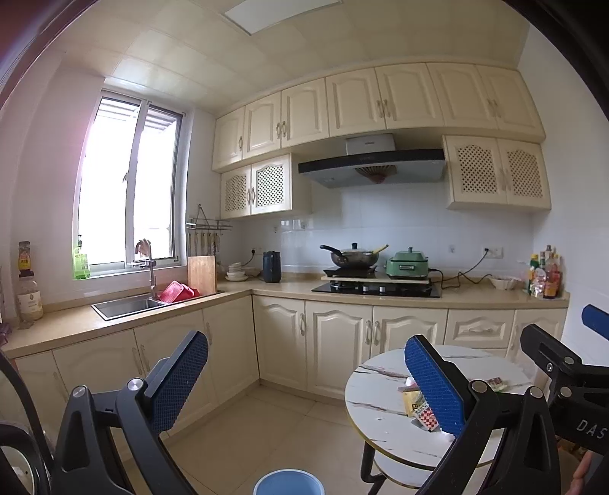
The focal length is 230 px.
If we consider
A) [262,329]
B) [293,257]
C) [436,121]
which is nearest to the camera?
[436,121]

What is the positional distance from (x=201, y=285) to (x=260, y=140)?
1232 millimetres

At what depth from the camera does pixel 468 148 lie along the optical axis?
1154 mm

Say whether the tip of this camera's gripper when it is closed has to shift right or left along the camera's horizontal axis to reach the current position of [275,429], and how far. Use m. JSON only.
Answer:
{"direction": "left", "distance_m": 0.193}

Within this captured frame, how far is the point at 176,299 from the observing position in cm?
133.7

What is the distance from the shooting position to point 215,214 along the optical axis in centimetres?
214.9

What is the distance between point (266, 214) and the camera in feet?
6.479

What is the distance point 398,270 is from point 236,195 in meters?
1.488

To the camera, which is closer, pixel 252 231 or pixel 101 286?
pixel 101 286

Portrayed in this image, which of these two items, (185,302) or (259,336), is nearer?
(185,302)

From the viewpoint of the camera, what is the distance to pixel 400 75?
1.205 m

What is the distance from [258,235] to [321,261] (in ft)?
2.321

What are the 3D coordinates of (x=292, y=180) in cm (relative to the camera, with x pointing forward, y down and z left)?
(178.1, -62.0, 9.7)

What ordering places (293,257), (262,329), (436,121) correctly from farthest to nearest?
(293,257) > (262,329) > (436,121)

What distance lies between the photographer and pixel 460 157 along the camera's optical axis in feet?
3.895

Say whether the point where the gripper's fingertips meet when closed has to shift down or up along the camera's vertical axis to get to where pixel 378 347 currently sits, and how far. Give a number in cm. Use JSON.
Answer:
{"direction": "down", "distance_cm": 46.9}

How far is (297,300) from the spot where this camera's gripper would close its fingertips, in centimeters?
140.8

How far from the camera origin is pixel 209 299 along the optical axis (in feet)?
4.628

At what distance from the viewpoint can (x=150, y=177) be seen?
65.56 inches

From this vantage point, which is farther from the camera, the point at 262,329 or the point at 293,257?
the point at 293,257

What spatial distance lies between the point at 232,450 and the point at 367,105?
2355 millimetres

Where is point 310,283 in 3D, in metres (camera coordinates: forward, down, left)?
(1.867, 0.173, -0.042)

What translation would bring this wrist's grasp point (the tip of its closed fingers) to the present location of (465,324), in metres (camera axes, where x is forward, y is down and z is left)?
(0.918, 0.309, -0.865)

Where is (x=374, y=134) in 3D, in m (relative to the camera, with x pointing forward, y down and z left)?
(1.377, -0.833, -0.458)

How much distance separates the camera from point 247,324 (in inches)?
67.31

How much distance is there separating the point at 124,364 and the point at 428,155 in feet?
6.674

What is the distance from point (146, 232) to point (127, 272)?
1.426 feet
